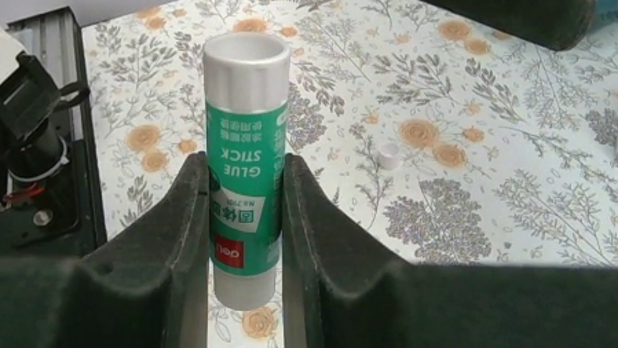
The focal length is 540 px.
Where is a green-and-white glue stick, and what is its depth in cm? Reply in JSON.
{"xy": [245, 63], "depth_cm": 11.4}
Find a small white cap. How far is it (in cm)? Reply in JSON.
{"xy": [245, 290], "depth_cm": 13.4}
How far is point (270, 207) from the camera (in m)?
0.105
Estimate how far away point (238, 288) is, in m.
0.133
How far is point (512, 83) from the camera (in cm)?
60.2
